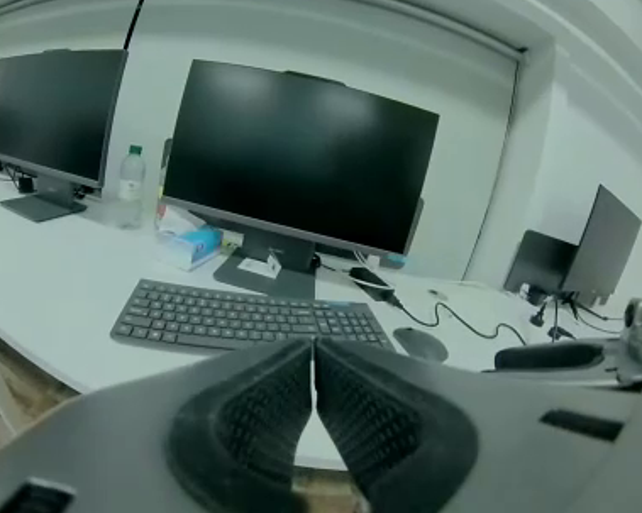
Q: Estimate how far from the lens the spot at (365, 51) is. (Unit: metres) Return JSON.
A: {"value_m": 0.780}
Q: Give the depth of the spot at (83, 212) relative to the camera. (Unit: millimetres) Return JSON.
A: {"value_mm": 556}
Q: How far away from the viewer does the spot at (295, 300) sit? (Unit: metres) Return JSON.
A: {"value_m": 0.455}
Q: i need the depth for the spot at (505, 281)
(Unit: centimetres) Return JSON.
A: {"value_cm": 84.3}
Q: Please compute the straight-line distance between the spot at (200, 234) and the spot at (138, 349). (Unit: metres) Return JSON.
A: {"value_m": 0.296}
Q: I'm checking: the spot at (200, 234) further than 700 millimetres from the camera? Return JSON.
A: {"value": false}
